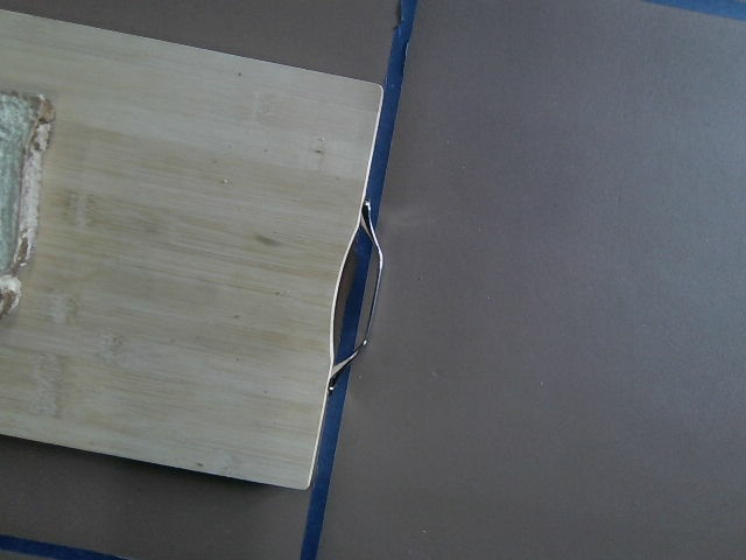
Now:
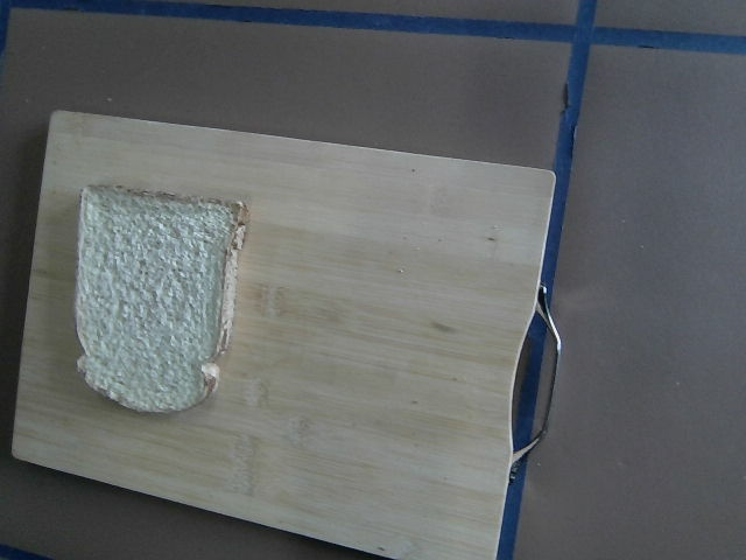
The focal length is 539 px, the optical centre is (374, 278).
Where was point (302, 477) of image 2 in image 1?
[116, 397]
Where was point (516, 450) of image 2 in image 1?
[337, 363]
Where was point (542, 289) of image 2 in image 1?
[366, 205]
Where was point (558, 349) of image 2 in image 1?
[380, 264]
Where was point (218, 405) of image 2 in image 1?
[20, 322]
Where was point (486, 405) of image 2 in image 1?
[308, 319]
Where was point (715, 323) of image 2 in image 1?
[523, 243]
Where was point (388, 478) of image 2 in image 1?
[208, 395]
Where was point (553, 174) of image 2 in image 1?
[381, 88]
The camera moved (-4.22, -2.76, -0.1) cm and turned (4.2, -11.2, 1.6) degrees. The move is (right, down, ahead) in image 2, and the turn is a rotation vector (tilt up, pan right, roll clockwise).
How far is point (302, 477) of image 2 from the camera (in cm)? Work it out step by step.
Same point in image 1: (116, 397)
Lens distortion: small
Corrected for the turn = (116, 397) rotated by (-4.2, 11.2, -1.6) degrees = (236, 435)
Disparity in x = 236 − 302 = -66 px
Pixels from centre = 236 − 374 = -138 px
Depth = (focal length × move right − pixels from centre × move ahead) / disparity = (539 × (-4.22) − (-138) × (-0.1)) / (-66) = (-2274.58 − 13.8) / (-66) = -2288.38 / (-66) = 34.7 cm
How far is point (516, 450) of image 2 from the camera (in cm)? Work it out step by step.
Same point in image 1: (337, 363)
Lens distortion: small
Corrected for the turn = (337, 363) rotated by (-4.2, 11.2, -1.6) degrees = (446, 404)
Disparity in x = 446 − 516 = -70 px
Pixels from centre = 446 − 374 = 72 px
Depth = (focal length × move right − pixels from centre × move ahead) / disparity = (539 × (-4.22) − 72 × (-0.1)) / (-70) = (-2274.58 − (-7.2)) / (-70) = -2267.38 / (-70) = 32.4 cm
